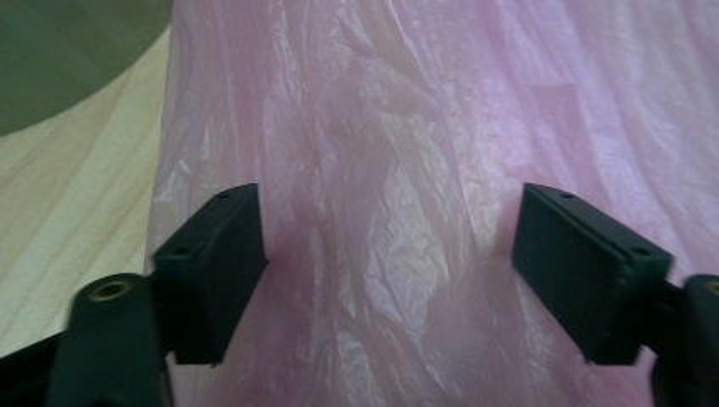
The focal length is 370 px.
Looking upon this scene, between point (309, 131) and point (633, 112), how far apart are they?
98mm

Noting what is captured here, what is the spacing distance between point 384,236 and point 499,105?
5.5cm

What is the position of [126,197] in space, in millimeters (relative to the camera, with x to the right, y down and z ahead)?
(-75, -2, 117)

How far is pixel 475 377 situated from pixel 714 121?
103 millimetres

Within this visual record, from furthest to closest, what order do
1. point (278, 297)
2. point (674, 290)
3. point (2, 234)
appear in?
1. point (2, 234)
2. point (278, 297)
3. point (674, 290)

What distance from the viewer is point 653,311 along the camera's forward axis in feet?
0.208

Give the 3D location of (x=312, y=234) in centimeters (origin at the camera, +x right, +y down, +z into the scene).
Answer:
(-1.2, 0.8, 9.6)

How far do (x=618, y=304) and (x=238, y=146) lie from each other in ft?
0.319

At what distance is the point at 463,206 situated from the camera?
3.83 inches

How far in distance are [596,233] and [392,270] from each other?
44 mm

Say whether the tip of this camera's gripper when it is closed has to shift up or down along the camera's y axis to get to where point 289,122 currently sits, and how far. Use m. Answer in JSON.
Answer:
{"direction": "up", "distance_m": 0.026}

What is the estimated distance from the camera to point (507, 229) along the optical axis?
0.315 feet

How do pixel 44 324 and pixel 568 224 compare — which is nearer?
pixel 568 224

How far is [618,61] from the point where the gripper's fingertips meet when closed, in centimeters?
9.0

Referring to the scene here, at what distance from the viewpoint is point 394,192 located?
0.324ft

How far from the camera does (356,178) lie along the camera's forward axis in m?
0.100

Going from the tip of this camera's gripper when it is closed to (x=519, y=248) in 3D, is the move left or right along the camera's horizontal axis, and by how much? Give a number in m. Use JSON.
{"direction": "right", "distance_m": 0.030}

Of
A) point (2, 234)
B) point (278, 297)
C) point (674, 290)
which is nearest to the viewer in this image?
point (674, 290)

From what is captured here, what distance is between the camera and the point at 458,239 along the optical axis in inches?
3.71

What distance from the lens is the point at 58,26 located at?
109mm

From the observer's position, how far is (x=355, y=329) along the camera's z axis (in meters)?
0.088

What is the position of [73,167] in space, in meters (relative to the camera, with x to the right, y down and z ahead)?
(-0.095, -0.012, 0.122)

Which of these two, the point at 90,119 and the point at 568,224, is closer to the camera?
the point at 568,224

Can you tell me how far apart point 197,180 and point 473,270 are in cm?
7.8

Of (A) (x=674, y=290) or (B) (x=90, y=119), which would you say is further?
(B) (x=90, y=119)

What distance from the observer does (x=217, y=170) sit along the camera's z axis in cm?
10.3

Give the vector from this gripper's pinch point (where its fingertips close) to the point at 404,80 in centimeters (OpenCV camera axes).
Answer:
(0.5, -4.2, 0.7)
